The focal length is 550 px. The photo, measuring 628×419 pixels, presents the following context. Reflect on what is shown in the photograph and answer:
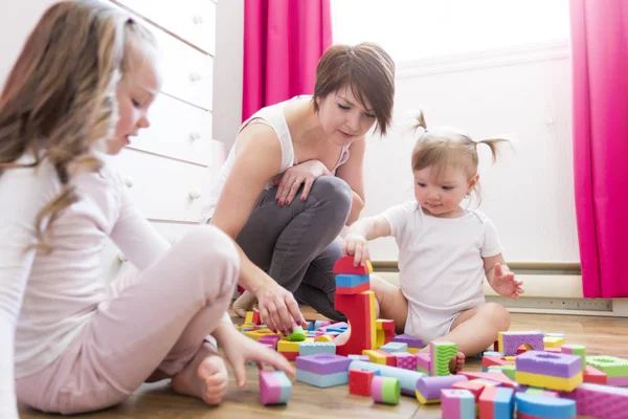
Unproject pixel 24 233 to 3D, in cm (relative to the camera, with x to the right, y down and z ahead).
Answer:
(-33, 3, 63)

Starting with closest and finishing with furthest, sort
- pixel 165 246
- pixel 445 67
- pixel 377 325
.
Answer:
1. pixel 165 246
2. pixel 377 325
3. pixel 445 67

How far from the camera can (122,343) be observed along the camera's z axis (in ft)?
2.45

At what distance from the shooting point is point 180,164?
5.29 ft

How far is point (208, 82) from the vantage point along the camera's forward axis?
1.78 m

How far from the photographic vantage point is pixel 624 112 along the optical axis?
1925mm

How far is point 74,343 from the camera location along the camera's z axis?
2.49 feet

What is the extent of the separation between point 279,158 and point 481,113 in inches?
44.6

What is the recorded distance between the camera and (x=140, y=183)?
145 centimetres

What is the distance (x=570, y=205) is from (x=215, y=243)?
5.63 feet

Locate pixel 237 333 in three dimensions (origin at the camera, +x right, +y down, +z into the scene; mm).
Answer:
(-126, 203, 903)

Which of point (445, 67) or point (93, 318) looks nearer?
point (93, 318)

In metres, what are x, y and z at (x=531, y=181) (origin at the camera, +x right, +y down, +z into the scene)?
(0.84, -0.11, 2.13)

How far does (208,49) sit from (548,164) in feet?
4.35

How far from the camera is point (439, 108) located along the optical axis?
230 cm

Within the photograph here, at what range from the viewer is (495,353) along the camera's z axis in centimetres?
110

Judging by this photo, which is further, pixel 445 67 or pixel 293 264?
pixel 445 67

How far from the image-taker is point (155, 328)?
0.74m

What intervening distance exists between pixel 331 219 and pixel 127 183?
537 mm

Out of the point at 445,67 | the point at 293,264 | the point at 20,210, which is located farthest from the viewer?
the point at 445,67

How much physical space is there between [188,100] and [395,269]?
1.15 meters

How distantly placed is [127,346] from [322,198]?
2.70 feet

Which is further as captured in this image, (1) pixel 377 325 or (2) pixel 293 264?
(2) pixel 293 264
